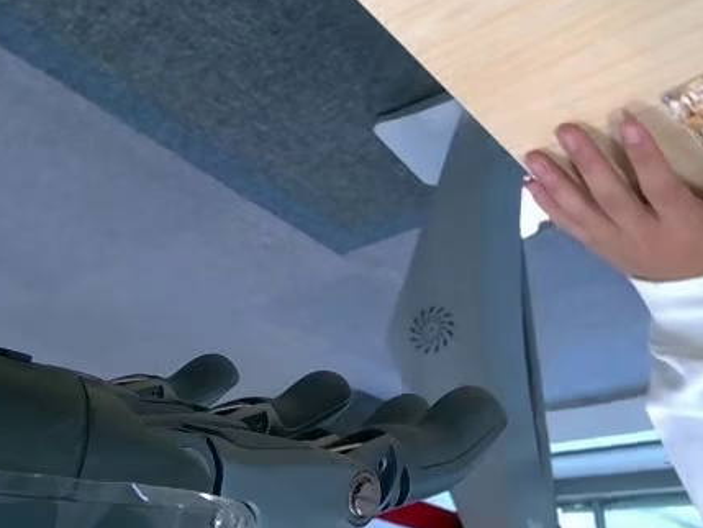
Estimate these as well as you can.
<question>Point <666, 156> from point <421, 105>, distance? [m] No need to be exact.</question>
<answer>1.06 meters</answer>
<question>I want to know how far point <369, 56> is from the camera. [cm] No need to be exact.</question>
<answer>138 centimeters</answer>
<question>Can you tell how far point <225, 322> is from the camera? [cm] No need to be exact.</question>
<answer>248 centimeters</answer>
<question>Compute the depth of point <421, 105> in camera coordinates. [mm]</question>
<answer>1463 millimeters</answer>
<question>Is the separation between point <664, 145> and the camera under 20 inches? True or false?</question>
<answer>True</answer>
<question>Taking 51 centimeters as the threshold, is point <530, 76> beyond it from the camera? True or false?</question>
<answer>False</answer>
